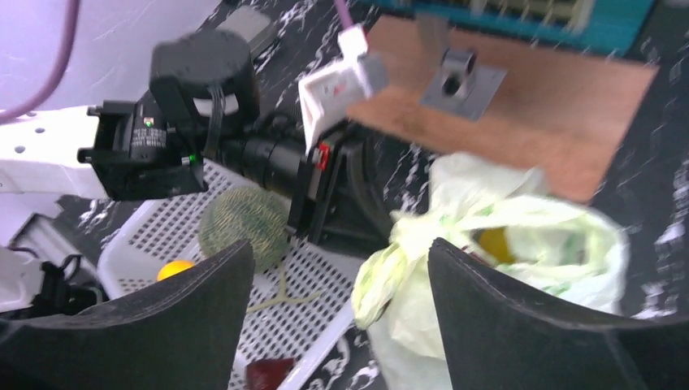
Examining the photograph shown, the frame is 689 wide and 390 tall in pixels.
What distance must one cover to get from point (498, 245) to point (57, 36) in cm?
84.6

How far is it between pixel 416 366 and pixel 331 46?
1.966 ft

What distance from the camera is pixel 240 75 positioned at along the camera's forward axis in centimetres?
23.8

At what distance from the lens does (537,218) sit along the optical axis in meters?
0.257

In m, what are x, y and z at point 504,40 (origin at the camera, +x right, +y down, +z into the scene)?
(0.253, -0.251, 0.554)

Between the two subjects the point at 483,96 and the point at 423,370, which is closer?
the point at 423,370

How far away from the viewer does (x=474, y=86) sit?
0.531 m

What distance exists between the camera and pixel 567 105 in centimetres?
47.6

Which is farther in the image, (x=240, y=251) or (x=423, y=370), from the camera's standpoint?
(x=423, y=370)

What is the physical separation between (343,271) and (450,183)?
0.240 metres

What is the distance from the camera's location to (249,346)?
478mm

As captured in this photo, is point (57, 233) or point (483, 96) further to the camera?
point (57, 233)

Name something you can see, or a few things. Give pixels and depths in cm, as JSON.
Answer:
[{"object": "bag", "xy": [520, 244], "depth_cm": 27.0}, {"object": "metal bracket", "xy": [459, 78], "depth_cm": 49.2}]

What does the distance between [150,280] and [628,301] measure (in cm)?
60.8

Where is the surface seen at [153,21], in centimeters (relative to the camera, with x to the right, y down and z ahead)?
(-43.4, -40.2, 79.1)

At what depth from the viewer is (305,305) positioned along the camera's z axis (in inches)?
18.90

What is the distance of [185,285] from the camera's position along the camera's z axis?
0.299 feet

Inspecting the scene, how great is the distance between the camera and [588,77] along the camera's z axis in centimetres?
48.4
